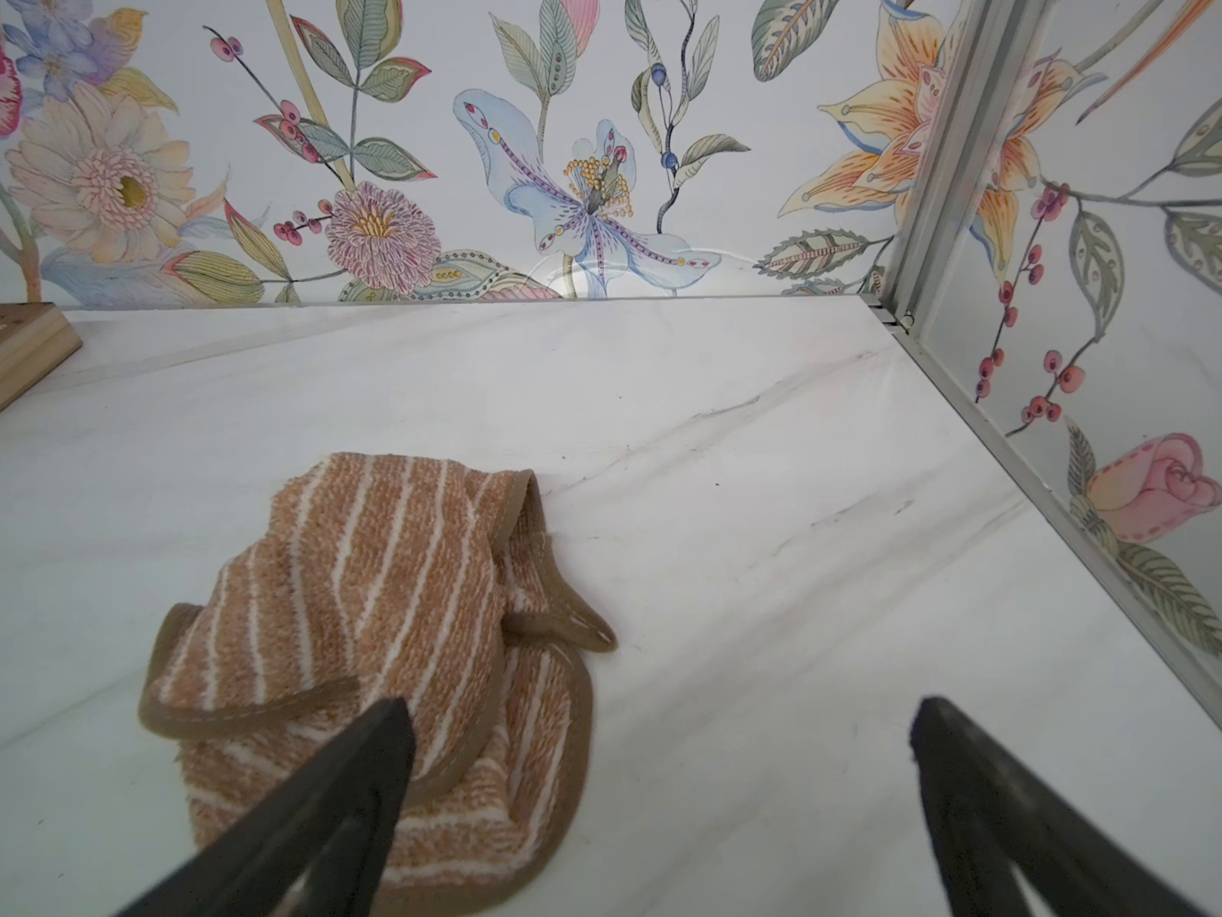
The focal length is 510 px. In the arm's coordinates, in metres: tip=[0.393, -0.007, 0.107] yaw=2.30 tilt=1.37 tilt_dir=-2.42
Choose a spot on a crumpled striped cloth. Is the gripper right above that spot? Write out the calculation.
Crumpled striped cloth: pixel (368, 603)
Where the gripper would land: (649, 888)
Gap right in the image ≈ -0.087 m
Gap up in the image ≈ 0.050 m
Image right, in the arm's axes = (cos(yaw), sin(yaw)) = (cos(2.30), sin(2.30)) = (-0.666, 0.746)
Image up, in the arm's axes = (-sin(yaw), cos(yaw)) = (-0.746, -0.666)
Move = gap right * image right + gap up * image up = -0.087 * (-0.666, 0.746) + 0.050 * (-0.746, -0.666) = (0.021, -0.098) m
New position = tip + move = (0.393, -0.007) + (0.021, -0.098) = (0.414, -0.105) m
Length of the move = sqrt(0.021^2 + (-0.098)^2) = 0.100 m
Lined up (within 0.02 m)? 0.100 >= 0.02, so no
